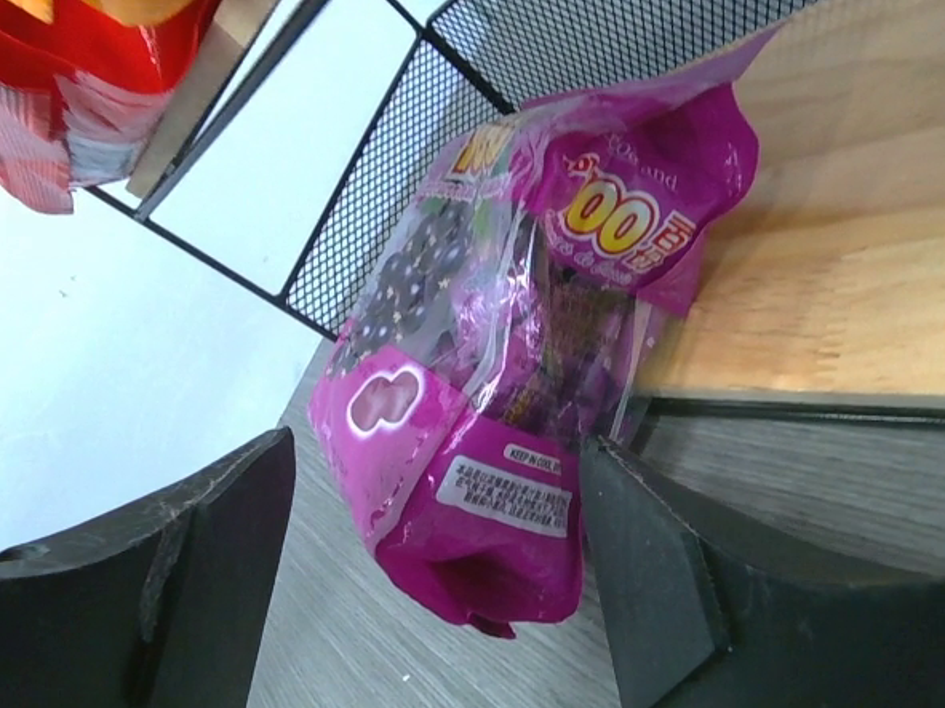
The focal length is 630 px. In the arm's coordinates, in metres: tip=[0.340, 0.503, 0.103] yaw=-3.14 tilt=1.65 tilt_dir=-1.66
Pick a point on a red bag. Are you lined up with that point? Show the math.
Red bag: at (55, 106)
Going straight down, the gripper lands at: (471, 475)
Gap right in the image: about 0.001 m
Gap up in the image: about 0.032 m
Image right, in the arm's axes = (cos(yaw), sin(yaw)) = (cos(-3.14), sin(-3.14)) = (-1.000, -0.002)
Image up, in the arm's axes = (-sin(yaw), cos(yaw)) = (0.002, -1.000)
Move = gap right * image right + gap up * image up = 0.001 * (-1.000, -0.002) + 0.032 * (0.002, -1.000) = (-0.001, -0.032) m
Target = tip + move = (0.340, 0.503) + (-0.001, -0.032) = (0.339, 0.471) m
Distance to move = sqrt((-0.001)^2 + (-0.032)^2) = 0.032 m
Lined up (within 0.02 m)? 0.032 >= 0.02, so no
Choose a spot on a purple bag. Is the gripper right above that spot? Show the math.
Purple bag: at (542, 253)
Going straight down, the gripper lands at: (471, 475)
Gap right in the image: about 0.041 m
Gap up in the image: about 0.040 m
Image right, in the arm's axes = (cos(yaw), sin(yaw)) = (cos(-3.14), sin(-3.14)) = (-1.000, -0.002)
Image up, in the arm's axes = (-sin(yaw), cos(yaw)) = (0.002, -1.000)
Move = gap right * image right + gap up * image up = 0.041 * (-1.000, -0.002) + 0.040 * (0.002, -1.000) = (-0.041, -0.040) m
Target = tip + move = (0.340, 0.503) + (-0.041, -0.040) = (0.299, 0.463) m
Distance to move = sqrt((-0.041)^2 + (-0.040)^2) = 0.057 m
Lined up (within 0.02 m)? 0.057 >= 0.02, so no
